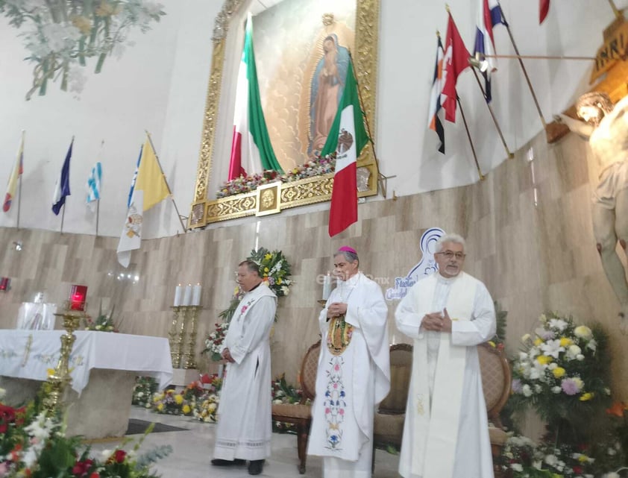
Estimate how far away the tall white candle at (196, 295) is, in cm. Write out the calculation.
Opposite edges: (197, 283), (195, 306)
True span ≈ 39.3 cm
Span in pixels = √((197 - 195)² + (306 - 283)²) = 23 px
Focal length ≈ 470 px
Depth = focal length · true span / span in pixels = 470 · 39.3 / 23 = 803.1 cm
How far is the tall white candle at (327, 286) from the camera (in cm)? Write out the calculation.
Opposite edges: (328, 272), (325, 300)
True span ≈ 37.8 cm
Span in pixels = √((328 - 325)² + (300 - 272)²) = 28 px
Depth = focal length · true span / span in pixels = 470 · 37.8 / 28 = 634.5 cm
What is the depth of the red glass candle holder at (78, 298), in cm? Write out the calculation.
Opposite edges: (79, 284), (76, 311)
True span ≈ 22.9 cm
Span in pixels = √((79 - 76)² + (311 - 284)²) = 27 px
Depth = focal length · true span / span in pixels = 470 · 22.9 / 27 = 398.6 cm
